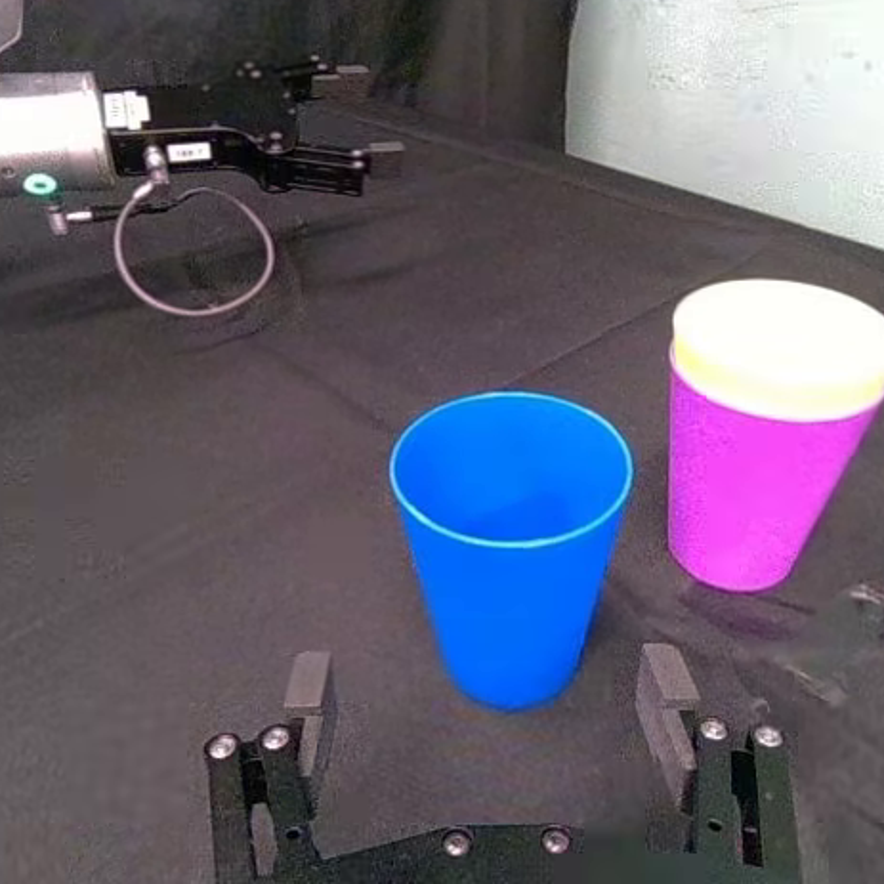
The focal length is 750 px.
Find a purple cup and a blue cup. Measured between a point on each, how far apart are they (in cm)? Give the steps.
Purple cup: at (751, 478), depth ≈ 22.4 cm
Blue cup: at (510, 482), depth ≈ 23.8 cm
Offset in the image plane ≈ 7.1 cm
Depth offset = 23.8 - 22.4 = 1.4 cm
Total distance = √(offset in the image plane² + depth offset²) = √(7.1² + 1.4²) = 7.2 cm
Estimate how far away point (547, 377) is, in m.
0.379
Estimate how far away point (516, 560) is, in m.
0.176
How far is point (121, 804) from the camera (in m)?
0.213
